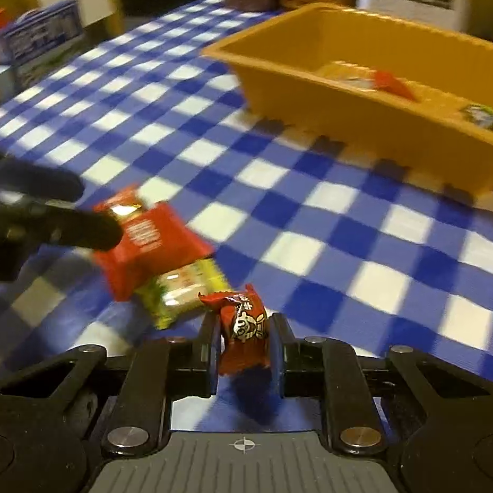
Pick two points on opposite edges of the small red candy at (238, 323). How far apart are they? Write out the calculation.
True size ≈ 2.9 cm
Edge pixels: (230, 291), (249, 367)
Size in the image = √((249 - 230)² + (367 - 291)²) = 78 px
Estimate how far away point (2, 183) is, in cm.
17.7
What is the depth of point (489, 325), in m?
0.186
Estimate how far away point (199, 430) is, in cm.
16.2
